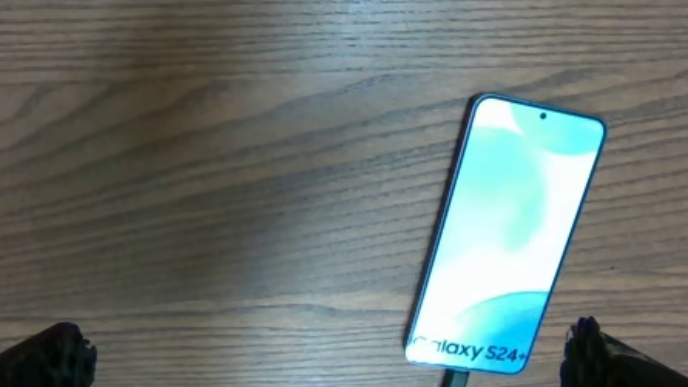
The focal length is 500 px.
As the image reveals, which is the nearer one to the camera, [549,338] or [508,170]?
[508,170]

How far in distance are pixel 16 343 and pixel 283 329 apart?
0.15 meters

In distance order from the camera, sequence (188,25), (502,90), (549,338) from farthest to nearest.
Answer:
(549,338) > (502,90) > (188,25)

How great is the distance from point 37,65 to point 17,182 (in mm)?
60

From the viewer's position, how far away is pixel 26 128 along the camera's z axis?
0.785 feet

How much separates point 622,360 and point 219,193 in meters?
0.21

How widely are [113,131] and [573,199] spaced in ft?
0.80

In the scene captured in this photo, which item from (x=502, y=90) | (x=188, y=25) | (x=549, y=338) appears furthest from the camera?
(x=549, y=338)

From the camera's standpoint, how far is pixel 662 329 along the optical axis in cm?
32.0

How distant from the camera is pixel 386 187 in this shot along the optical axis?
270mm

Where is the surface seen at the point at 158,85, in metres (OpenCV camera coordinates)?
(-0.091, -0.053, 0.240)

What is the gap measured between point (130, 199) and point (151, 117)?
0.147 ft

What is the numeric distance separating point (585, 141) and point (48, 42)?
272 millimetres

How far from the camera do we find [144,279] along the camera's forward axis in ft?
0.89

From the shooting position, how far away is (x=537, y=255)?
0.28 meters

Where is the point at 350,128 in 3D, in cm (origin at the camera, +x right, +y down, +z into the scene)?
(0.3, -3.4, 25.8)

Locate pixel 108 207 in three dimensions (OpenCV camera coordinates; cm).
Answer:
(-12.2, 0.7, 25.6)

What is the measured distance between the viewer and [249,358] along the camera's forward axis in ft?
0.96

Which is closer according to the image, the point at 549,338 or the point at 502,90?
the point at 502,90

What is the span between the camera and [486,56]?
0.26 metres

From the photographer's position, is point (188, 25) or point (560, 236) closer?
point (188, 25)

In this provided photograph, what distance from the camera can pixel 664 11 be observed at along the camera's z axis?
0.849ft

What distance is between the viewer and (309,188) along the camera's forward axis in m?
0.27
